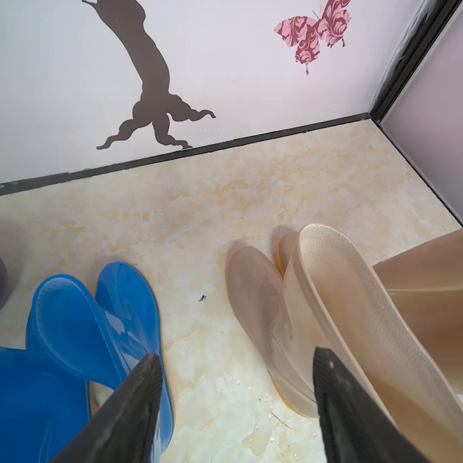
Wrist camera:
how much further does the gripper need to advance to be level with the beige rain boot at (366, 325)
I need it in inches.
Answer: Roughly 3.1 inches.
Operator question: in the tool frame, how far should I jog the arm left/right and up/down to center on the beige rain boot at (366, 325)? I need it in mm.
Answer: The gripper should go 100 millimeters to the right and 66 millimeters down.
